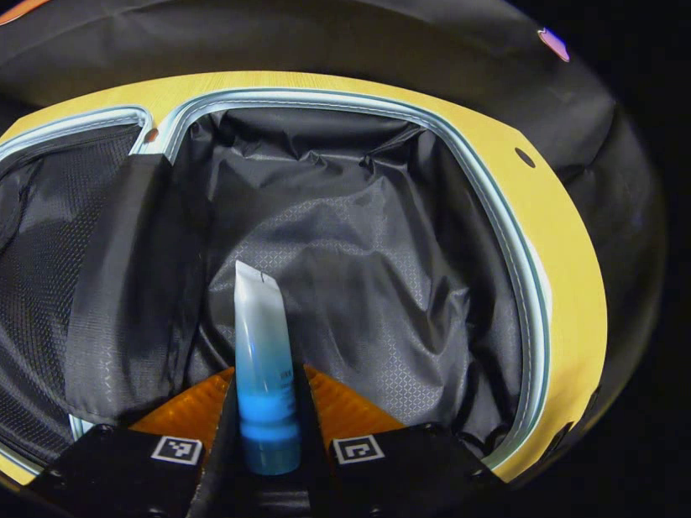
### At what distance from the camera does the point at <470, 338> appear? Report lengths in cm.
18.0 centimeters

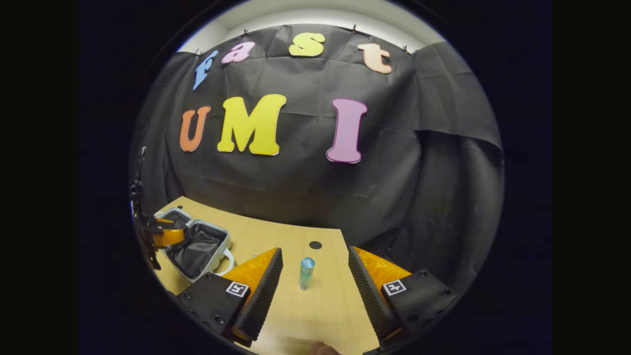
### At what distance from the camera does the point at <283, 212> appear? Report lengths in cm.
73.8 centimeters

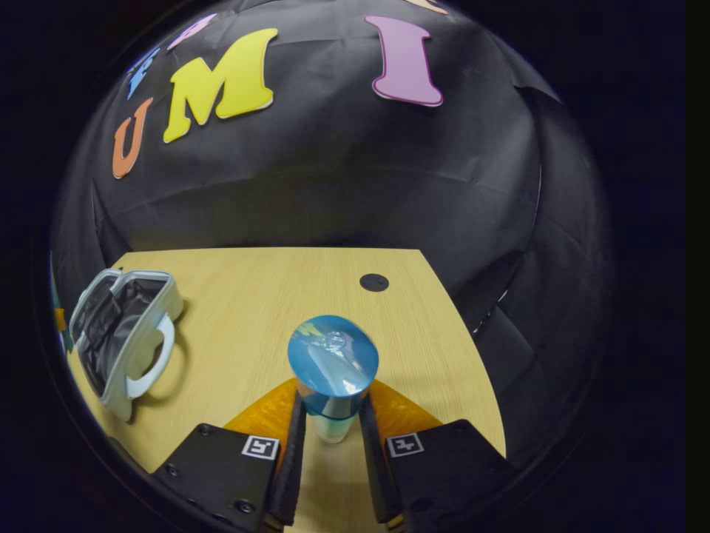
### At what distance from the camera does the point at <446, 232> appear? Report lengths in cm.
55.5 centimeters

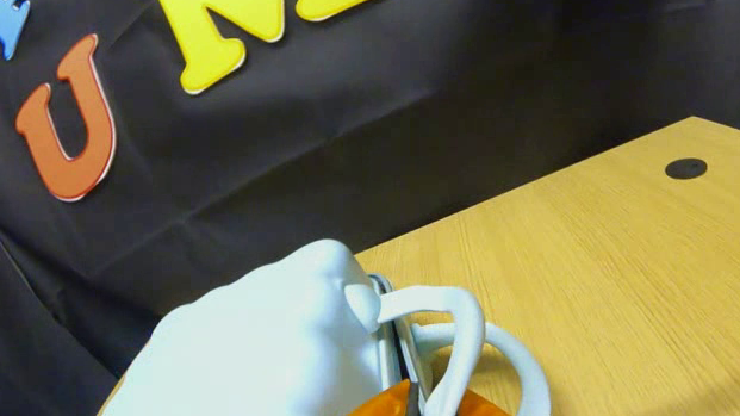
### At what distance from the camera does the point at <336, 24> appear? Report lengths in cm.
43.6 centimeters

